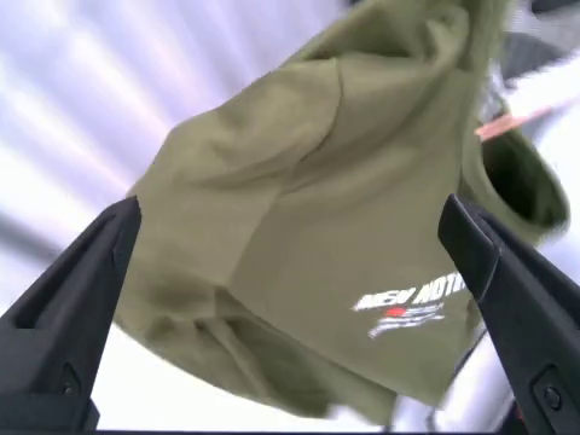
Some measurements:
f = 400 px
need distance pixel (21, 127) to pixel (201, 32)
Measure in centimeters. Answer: 60.7 cm
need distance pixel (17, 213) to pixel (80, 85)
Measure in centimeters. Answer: 41.6 cm
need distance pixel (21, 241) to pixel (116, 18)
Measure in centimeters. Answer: 70.9 cm
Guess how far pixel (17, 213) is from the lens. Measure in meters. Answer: 1.073 m
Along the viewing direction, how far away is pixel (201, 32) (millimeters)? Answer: 1223 mm
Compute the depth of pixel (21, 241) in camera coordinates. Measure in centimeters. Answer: 111.5 cm
